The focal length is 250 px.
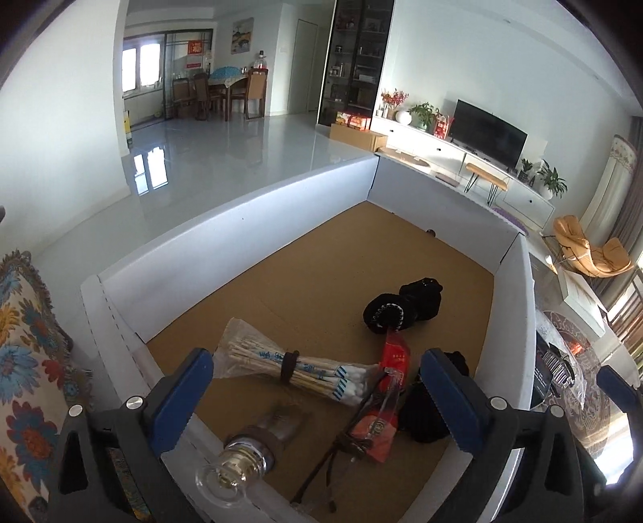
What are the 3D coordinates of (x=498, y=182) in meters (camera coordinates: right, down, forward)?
(1.888, -0.987, 1.880)

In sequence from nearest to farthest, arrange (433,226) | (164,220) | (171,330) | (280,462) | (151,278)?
(280,462) → (151,278) → (171,330) → (433,226) → (164,220)

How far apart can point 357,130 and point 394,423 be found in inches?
118.60

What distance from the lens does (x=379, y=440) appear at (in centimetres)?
16.1

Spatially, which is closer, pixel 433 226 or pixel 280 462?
pixel 280 462

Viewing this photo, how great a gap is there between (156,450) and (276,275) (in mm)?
255

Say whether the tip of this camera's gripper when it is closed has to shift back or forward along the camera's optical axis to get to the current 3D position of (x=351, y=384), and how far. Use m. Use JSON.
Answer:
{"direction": "forward", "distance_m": 0.050}

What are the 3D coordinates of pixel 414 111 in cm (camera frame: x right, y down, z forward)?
(120.7, -202.8, 232.2)

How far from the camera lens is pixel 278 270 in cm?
30.3

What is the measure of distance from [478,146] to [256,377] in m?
3.14

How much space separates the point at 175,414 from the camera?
6.8 centimetres

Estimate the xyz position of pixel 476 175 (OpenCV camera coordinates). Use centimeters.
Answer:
(175.2, -112.9, 210.4)

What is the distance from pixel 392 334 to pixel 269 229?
0.18 metres

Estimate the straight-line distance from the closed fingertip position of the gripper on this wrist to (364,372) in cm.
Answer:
8.2

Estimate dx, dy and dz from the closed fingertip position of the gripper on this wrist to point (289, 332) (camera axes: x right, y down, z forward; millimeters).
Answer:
(-26, 20, 116)

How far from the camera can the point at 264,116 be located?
3.54 m

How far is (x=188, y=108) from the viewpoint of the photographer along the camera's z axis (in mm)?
3403

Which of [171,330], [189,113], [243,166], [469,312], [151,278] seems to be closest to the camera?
[151,278]

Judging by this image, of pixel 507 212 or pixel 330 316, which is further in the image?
pixel 507 212

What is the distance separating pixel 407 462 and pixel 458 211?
1.238ft

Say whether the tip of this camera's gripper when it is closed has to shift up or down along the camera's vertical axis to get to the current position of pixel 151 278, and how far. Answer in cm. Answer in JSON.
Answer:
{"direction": "up", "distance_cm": 3.5}

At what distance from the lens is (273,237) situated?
302mm

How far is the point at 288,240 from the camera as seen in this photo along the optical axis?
0.33 m

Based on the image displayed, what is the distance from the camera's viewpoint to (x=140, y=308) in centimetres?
18.6

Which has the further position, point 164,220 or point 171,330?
point 164,220

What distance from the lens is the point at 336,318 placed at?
0.27m

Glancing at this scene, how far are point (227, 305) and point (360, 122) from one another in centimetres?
300.1
